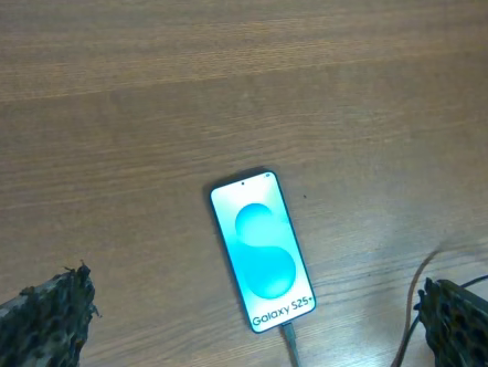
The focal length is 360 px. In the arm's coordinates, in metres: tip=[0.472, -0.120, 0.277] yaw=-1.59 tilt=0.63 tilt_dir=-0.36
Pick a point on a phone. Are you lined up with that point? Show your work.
Phone: at (248, 206)
Spot straight below the gripper: (196, 235)
Error right in the picture ≈ 0.052 m
Error up in the picture ≈ 0.031 m
Picture right, in the arm's axes = (cos(yaw), sin(yaw)) = (cos(-1.59), sin(-1.59)) = (-0.019, -1.000)
Picture up, in the arm's axes = (-sin(yaw), cos(yaw)) = (1.000, -0.019)
Move = error right * picture right + error up * picture up = 0.052 * (-0.019, -1.000) + 0.031 * (1.000, -0.019) = (0.030, -0.053) m
Goal = tip + move = (0.472, -0.120) + (0.030, -0.053) = (0.502, -0.173) m
Distance to move = sqrt(0.030^2 + (-0.053)^2) = 0.061 m
Lined up (within 0.02 m)? 0.061 >= 0.02, so no
